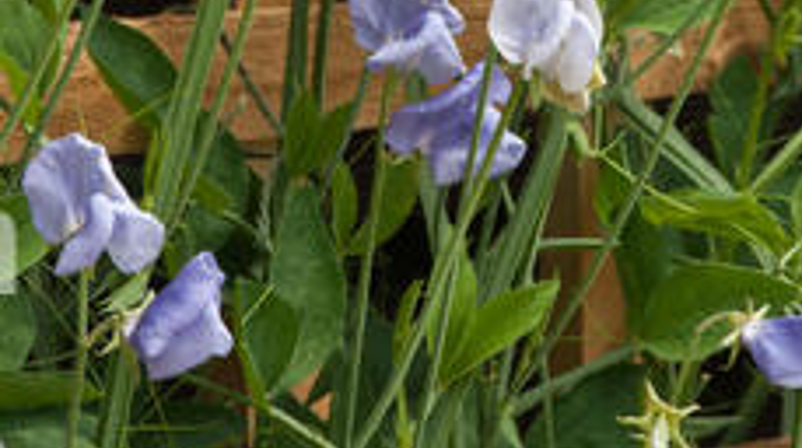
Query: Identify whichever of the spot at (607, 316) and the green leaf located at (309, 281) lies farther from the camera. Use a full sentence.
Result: Of the spot at (607, 316) and the green leaf located at (309, 281), the one farther from the camera is the spot at (607, 316).
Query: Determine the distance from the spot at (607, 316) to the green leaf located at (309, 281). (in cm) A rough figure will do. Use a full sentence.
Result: distance from the spot at (607, 316) to the green leaf located at (309, 281) is roughly 22 cm
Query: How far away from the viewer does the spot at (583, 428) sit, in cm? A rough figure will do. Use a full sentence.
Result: From the viewpoint of this photo, the spot at (583, 428) is 119 cm away.
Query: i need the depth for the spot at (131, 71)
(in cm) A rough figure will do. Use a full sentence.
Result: From where the picture was taken, the spot at (131, 71) is about 109 cm away.
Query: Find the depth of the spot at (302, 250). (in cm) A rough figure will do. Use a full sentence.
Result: The distance between the lens and the spot at (302, 250) is 108 cm.
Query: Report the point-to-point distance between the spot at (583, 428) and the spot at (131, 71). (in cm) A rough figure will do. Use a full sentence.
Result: Going straight from the spot at (583, 428) to the spot at (131, 71) covers 21 cm.
